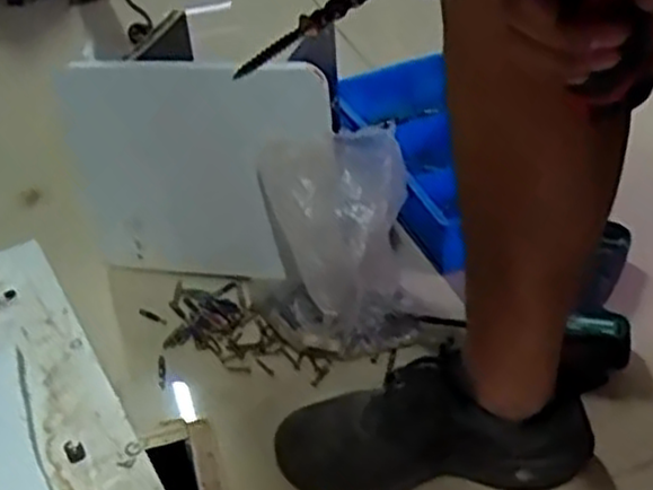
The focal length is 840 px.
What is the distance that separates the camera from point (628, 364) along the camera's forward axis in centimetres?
86.1

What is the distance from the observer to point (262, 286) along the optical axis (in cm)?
100.9

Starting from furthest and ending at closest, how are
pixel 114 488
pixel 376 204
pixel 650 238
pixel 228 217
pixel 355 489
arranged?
1. pixel 228 217
2. pixel 650 238
3. pixel 376 204
4. pixel 355 489
5. pixel 114 488

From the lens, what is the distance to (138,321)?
0.983 meters

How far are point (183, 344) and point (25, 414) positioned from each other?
13.49 inches

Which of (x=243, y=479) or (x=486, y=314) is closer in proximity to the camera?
(x=486, y=314)

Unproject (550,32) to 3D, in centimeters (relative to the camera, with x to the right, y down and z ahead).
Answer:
(9.1, -8.6, 33.9)

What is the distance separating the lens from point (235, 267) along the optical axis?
1168mm

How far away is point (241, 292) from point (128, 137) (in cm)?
23.1

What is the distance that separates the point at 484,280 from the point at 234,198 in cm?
56.0

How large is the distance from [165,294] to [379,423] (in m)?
0.376

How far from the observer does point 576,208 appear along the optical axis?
61.1cm

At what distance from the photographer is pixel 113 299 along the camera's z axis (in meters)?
1.037

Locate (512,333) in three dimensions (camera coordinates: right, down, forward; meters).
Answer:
(0.147, 0.070, 0.663)

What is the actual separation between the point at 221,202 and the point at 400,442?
0.511m

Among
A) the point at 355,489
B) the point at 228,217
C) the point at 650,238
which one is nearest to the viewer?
the point at 355,489

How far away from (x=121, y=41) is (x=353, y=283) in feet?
3.160

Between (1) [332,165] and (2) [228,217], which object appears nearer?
(1) [332,165]

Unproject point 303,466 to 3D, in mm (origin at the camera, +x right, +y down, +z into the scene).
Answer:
(-21, 209, 793)

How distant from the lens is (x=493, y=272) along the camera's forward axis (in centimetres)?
65.1

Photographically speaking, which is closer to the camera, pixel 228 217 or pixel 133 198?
pixel 133 198

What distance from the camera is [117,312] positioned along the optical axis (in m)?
0.999

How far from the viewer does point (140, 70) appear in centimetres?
102.0
